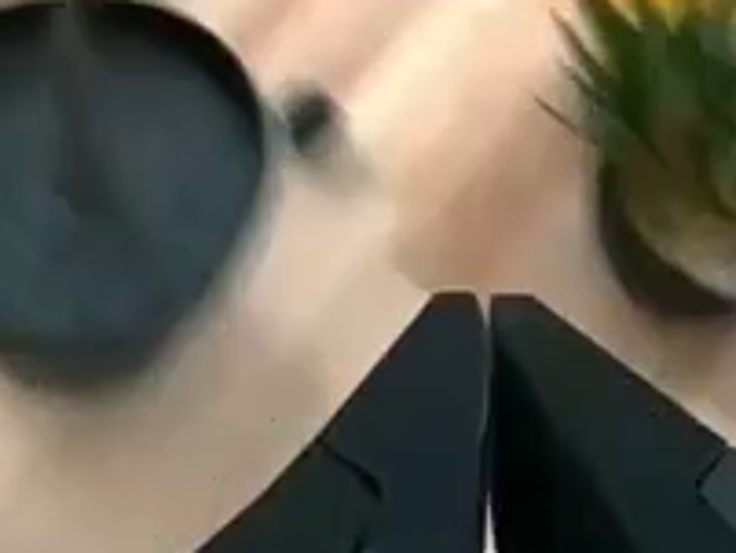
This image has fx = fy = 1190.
Which is the closer of the two, point <675, 426> or point <181, 203>?
=> That's point <675, 426>.
So how far away from us is point <437, 78> in this picture in inches? No need to be exact.
=> Somewhere near 20 inches.
Is point <638, 254> or point <170, 130> the nearer one?
=> Point <170, 130> is closest.
